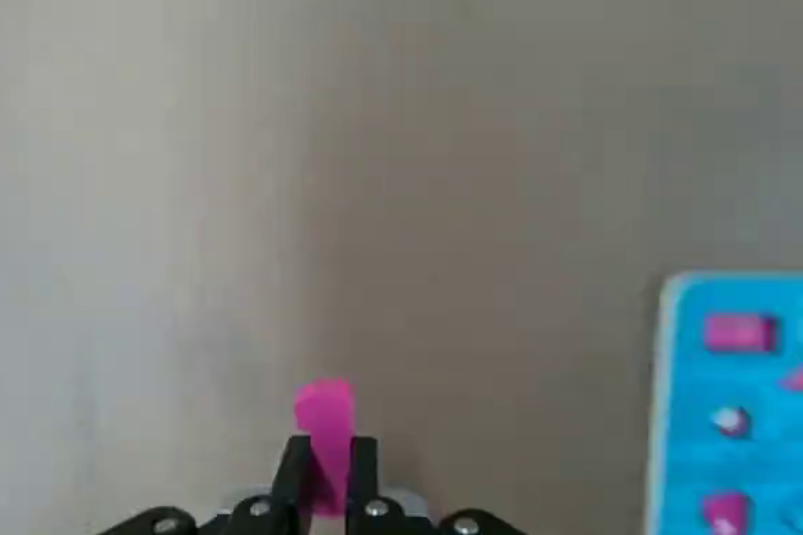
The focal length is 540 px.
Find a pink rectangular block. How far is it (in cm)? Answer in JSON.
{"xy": [727, 332], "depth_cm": 19.0}
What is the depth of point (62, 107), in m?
0.204
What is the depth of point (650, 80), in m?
0.186
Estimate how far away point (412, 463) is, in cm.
21.4
